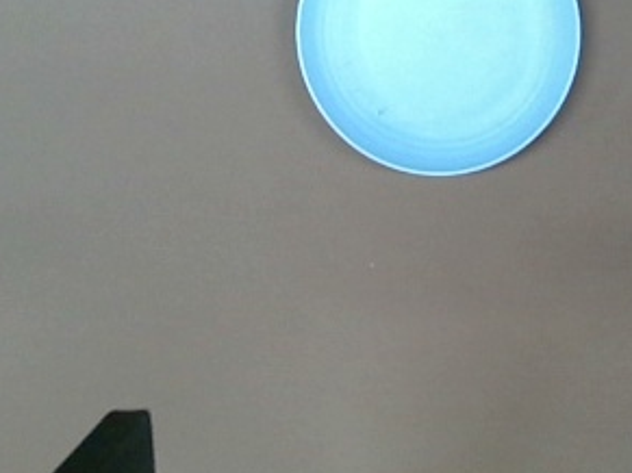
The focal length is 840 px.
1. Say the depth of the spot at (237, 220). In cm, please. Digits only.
66.6
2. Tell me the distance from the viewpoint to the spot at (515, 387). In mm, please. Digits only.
657
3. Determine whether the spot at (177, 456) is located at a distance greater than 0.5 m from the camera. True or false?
true
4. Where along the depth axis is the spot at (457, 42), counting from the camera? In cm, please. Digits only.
58.5
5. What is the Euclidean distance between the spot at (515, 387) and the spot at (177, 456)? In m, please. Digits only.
0.284
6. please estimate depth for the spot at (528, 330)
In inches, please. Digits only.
25.3
